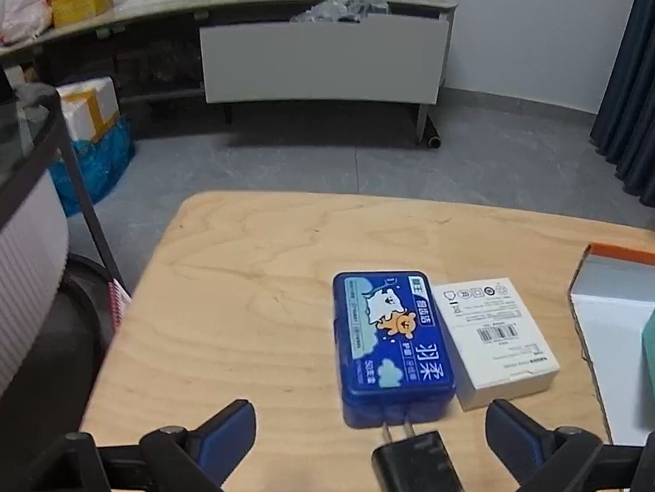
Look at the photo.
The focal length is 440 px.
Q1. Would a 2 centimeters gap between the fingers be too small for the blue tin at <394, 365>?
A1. yes

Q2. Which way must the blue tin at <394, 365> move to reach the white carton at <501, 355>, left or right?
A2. right

